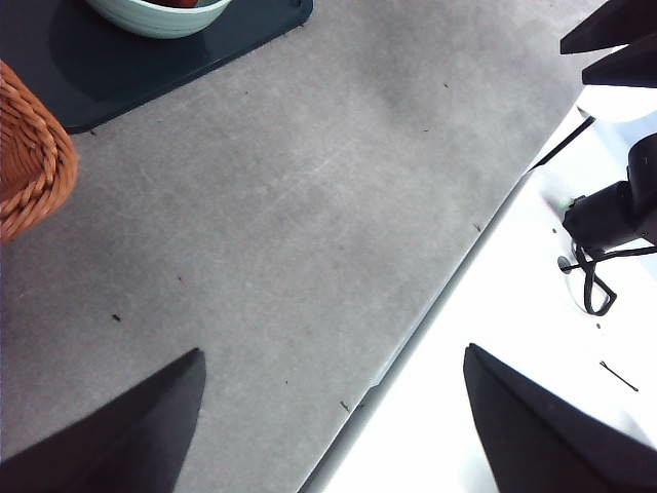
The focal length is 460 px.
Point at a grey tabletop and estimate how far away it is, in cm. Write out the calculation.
Pixel: (298, 237)
Opposite edges: (138, 107), (423, 311)
Size in pixels = √((423 - 138)² + (311 - 107)²) = 350 px
Physical size ≈ 26.1 cm
Distance = focal length × physical size / size in pixels = 460 × 26.1 / 350 = 34.3 cm
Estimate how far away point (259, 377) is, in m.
0.301
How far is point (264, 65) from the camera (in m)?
0.388
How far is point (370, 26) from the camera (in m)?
0.468
